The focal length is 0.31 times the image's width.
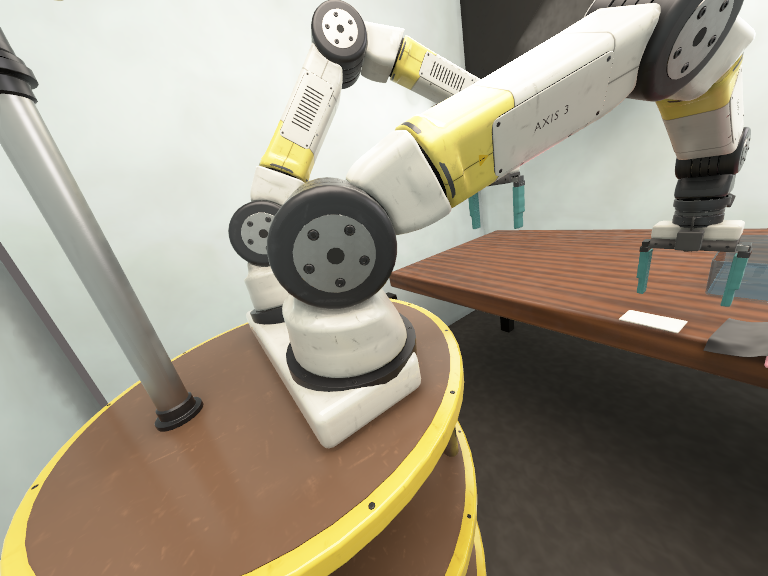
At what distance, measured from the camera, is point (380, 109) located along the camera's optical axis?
62.26 inches

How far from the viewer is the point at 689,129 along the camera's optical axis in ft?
1.29

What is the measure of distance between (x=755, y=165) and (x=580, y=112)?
5.434ft

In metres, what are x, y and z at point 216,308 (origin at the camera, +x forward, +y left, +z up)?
(1.273, 0.786, -0.096)

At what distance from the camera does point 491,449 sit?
3.889ft

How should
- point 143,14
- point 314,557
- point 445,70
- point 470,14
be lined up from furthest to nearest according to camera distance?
point 470,14 > point 143,14 > point 445,70 > point 314,557

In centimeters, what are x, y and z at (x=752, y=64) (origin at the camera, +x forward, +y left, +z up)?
(106.7, -145.0, 87.9)

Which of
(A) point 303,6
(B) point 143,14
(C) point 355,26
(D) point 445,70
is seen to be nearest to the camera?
(C) point 355,26

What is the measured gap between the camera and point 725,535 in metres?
0.80

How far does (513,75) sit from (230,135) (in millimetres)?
1318

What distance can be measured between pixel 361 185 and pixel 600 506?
1.32m

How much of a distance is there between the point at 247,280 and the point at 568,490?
4.207 ft

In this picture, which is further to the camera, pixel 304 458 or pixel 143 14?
pixel 143 14

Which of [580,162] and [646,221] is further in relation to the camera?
[580,162]

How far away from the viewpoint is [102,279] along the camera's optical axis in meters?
0.30

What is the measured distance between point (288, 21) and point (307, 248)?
1605mm

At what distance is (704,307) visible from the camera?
629mm

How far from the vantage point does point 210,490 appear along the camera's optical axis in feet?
0.85

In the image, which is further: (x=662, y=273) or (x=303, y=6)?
(x=303, y=6)

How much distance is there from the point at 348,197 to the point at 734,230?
0.68 meters

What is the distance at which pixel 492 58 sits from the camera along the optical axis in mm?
1737

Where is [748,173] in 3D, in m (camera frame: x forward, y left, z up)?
(1.160, -1.559, 0.490)

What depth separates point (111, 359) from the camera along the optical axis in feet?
3.58
